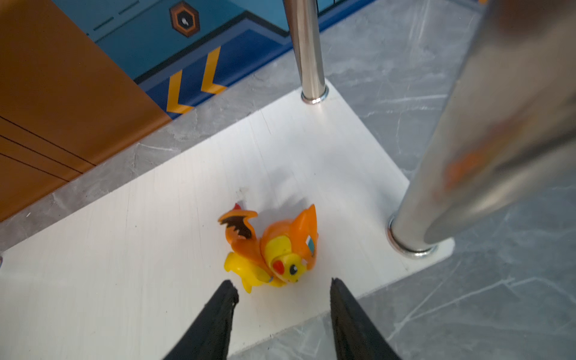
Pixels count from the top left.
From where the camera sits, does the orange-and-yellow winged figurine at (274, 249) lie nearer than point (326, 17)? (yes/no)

yes

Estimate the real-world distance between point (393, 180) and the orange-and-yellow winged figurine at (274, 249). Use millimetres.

106 millimetres

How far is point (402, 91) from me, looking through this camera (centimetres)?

27.1 centimetres

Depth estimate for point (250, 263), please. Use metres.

0.125 metres

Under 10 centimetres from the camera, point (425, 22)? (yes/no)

no

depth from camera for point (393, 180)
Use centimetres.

15.8 centimetres

